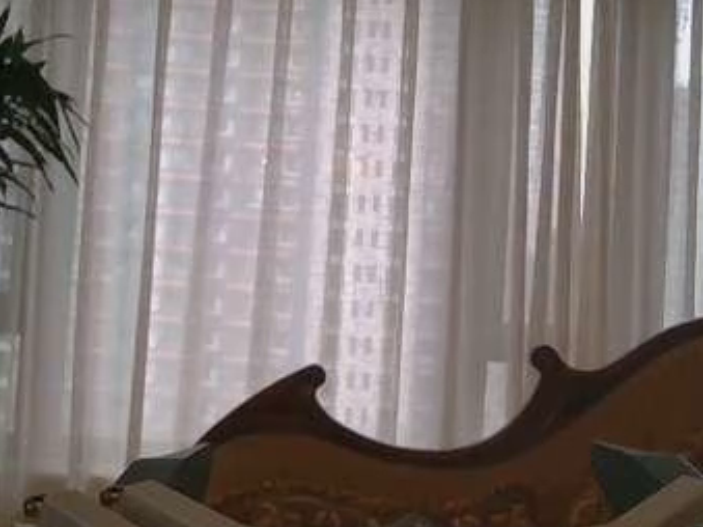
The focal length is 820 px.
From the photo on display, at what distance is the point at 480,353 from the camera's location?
2554mm

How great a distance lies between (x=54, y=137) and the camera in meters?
2.074

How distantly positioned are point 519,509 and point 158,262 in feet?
4.455

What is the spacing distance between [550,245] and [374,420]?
781mm

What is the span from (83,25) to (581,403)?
6.124 ft

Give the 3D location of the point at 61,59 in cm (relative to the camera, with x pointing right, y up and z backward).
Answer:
(-90.5, 63.9, -256.5)

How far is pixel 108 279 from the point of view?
2.529 metres

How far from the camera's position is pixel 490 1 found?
8.604 feet

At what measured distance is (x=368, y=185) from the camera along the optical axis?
2.571m

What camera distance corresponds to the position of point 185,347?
8.277ft

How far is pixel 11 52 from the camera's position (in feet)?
6.371

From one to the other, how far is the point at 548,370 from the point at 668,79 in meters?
1.227

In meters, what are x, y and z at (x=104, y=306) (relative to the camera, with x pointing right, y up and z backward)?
(-0.756, -0.130, -2.523)

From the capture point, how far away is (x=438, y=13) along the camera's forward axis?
261.2cm

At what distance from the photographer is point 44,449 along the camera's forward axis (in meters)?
2.494

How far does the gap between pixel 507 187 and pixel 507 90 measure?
0.314 metres

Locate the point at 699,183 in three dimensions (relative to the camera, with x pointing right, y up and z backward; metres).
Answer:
(1.134, 0.260, -2.633)

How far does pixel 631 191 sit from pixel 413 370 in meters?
0.911
